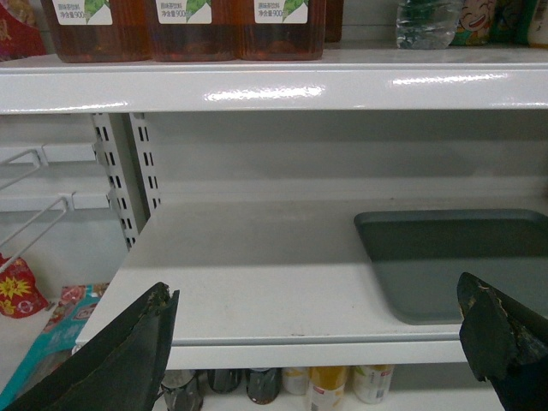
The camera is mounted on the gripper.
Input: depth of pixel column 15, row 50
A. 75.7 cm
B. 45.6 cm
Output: B
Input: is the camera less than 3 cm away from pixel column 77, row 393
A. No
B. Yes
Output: A
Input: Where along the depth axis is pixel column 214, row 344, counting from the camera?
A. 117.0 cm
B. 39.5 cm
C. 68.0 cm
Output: B
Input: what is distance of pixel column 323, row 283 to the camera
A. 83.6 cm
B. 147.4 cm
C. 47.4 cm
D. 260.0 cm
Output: C
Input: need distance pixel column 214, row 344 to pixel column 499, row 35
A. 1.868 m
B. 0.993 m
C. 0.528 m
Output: C
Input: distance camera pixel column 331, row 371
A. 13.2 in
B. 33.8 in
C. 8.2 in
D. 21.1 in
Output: D
